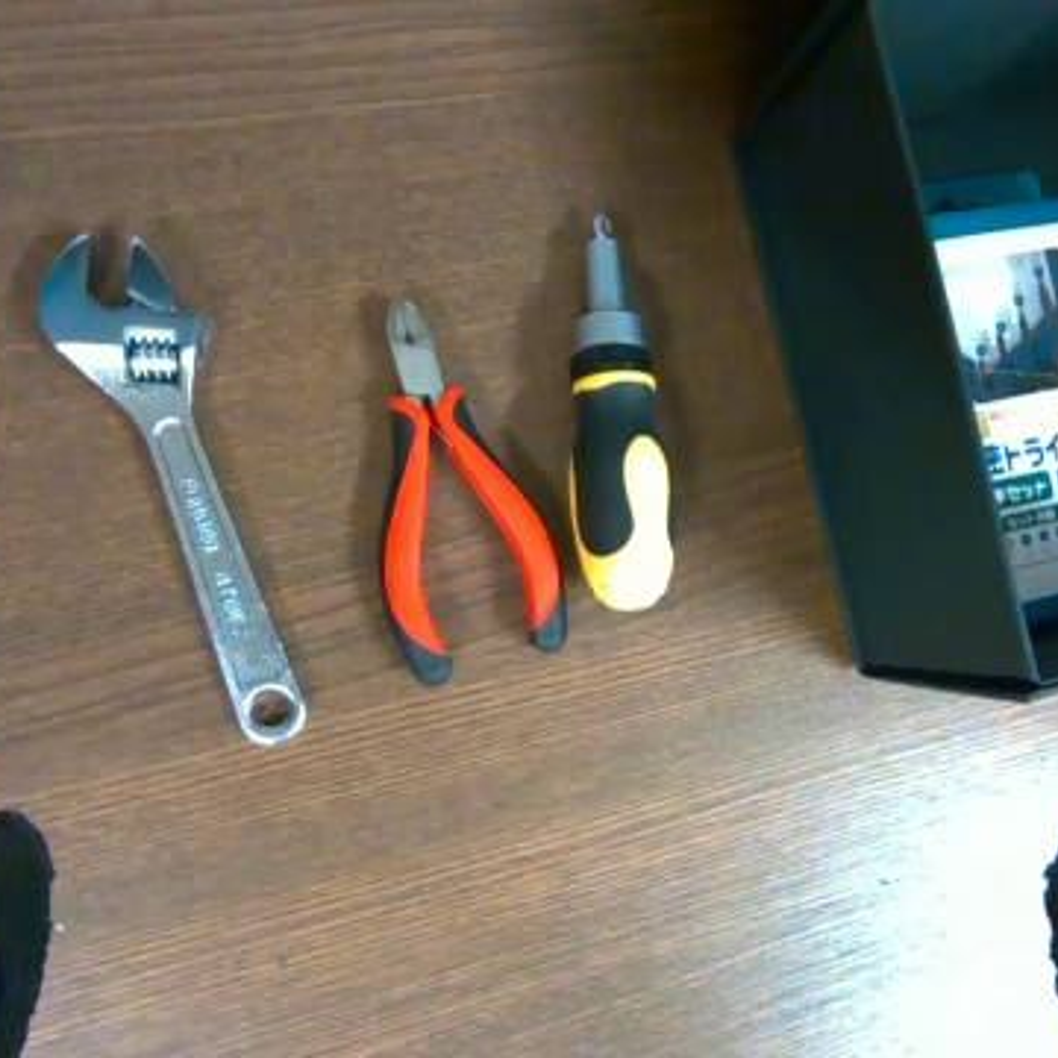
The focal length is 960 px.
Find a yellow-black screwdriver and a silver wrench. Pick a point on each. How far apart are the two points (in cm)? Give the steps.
Yellow-black screwdriver: at (618, 465), depth ≈ 26.8 cm
Silver wrench: at (136, 342), depth ≈ 25.9 cm
Difference across the image ≈ 13.6 cm
Depth difference = 26.8 − 25.9 = 0.9 cm
Distance = √(difference across the image² + depth difference²) = √(13.6² + 0.9²) = 13.6 cm
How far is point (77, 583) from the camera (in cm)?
26.3
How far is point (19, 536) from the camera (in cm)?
26.1
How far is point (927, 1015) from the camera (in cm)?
30.6
